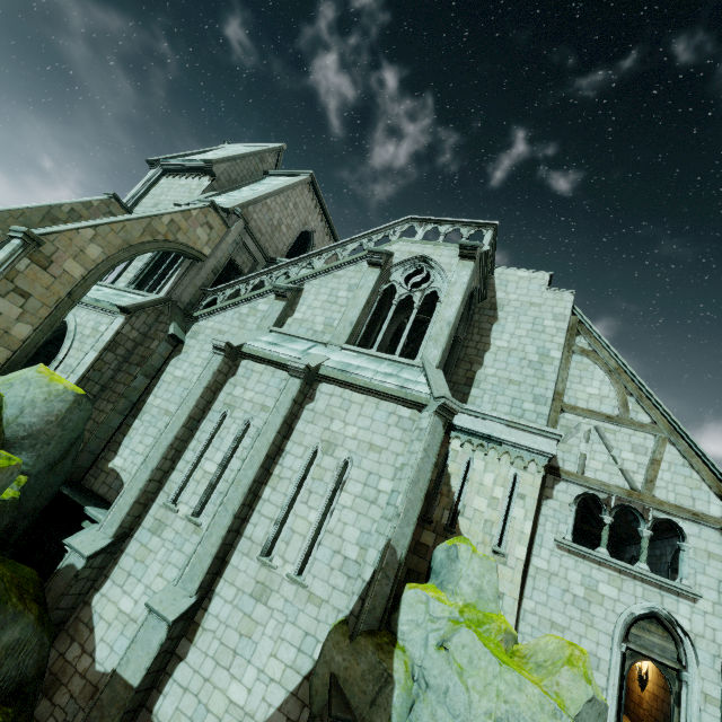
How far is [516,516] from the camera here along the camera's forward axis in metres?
10.8

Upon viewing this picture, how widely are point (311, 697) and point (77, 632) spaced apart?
6.27 meters

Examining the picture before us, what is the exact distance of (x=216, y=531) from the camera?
29.2 ft

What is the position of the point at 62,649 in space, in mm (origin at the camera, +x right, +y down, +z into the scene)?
(-7181, 6936, 8688)

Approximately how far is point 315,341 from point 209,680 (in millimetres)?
9111

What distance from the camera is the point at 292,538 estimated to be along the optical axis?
8.91 meters

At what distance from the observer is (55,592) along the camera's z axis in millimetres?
8805

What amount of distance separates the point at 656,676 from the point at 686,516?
6.45m

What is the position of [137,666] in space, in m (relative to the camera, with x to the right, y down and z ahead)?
(-4.68, 6.38, 7.54)

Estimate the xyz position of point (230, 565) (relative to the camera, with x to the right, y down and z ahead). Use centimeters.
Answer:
(-324, 509, 897)

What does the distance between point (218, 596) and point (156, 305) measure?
434 inches

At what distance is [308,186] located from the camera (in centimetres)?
2167

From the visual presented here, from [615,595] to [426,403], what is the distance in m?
7.61

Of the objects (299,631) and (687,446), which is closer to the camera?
(299,631)

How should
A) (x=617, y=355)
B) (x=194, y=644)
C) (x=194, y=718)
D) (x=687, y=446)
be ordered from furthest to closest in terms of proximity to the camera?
(x=617, y=355), (x=687, y=446), (x=194, y=644), (x=194, y=718)

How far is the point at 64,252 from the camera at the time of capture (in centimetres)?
1142

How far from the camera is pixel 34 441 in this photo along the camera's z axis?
9781 mm

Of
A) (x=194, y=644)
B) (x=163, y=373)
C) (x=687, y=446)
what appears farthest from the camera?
(x=163, y=373)

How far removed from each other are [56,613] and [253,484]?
17.8ft

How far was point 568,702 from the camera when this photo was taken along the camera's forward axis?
565 cm

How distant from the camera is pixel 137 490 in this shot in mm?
10086

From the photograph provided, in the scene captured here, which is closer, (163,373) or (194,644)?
(194,644)
